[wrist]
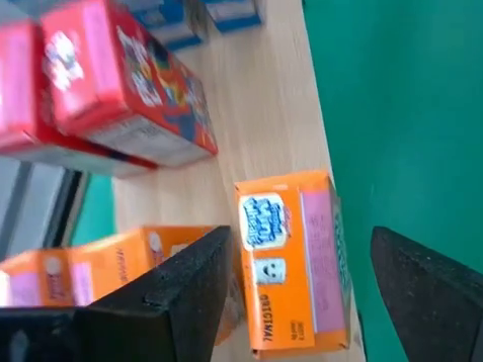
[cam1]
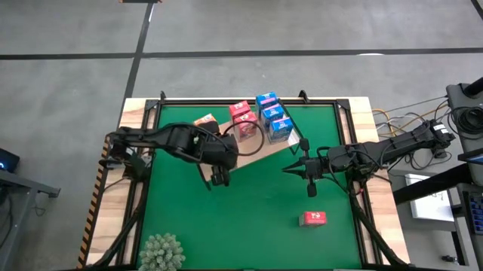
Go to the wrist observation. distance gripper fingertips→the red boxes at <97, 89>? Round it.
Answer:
Something like 0.13 m.
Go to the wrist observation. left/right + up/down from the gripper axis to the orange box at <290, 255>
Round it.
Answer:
Slide 0.00 m left and 0.02 m down.
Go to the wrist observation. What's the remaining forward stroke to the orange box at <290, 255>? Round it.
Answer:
Something like 0.02 m.
